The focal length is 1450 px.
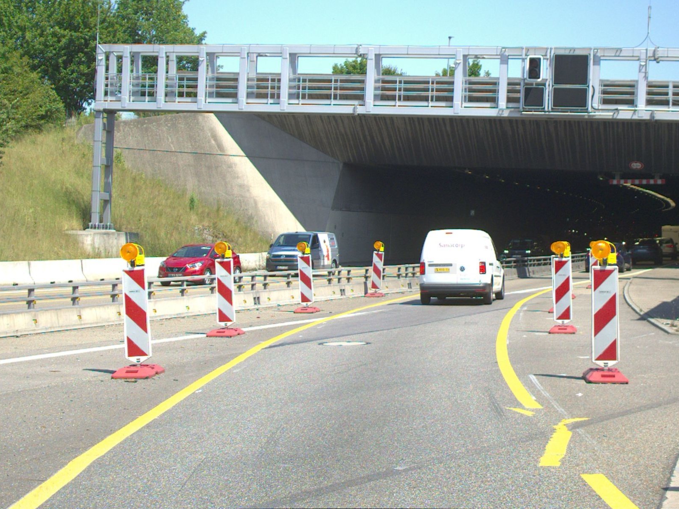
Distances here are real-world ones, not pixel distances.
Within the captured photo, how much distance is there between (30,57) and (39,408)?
60016 millimetres

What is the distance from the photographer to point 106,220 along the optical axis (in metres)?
62.0

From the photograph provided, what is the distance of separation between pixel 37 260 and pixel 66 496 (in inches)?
1683

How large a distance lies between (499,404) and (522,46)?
147 feet

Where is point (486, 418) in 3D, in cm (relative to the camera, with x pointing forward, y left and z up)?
(1265, -128, -142)

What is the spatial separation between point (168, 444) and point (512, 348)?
1090cm

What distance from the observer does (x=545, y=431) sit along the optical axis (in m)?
11.8

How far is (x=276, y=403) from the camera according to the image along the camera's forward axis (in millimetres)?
13789

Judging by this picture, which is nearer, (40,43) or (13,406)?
(13,406)

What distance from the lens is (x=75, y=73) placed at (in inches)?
2985

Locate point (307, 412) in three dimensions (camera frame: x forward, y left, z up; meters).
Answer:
(12.91, 0.28, -1.40)

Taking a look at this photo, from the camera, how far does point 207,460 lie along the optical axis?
10.1 metres

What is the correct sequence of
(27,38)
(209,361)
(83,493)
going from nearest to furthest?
(83,493) → (209,361) → (27,38)

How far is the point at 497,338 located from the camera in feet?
75.3

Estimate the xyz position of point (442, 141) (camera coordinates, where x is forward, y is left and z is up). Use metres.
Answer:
(79.95, -5.67, 6.20)

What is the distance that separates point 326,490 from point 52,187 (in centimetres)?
5457

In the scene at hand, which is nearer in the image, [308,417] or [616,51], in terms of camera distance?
[308,417]

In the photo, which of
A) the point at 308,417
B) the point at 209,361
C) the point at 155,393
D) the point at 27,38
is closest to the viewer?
the point at 308,417

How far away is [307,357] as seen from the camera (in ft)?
63.1

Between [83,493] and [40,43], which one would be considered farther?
[40,43]

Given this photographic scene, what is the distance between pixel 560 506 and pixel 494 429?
3458 mm

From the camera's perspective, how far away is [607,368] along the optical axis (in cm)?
1771

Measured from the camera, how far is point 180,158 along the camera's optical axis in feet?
252
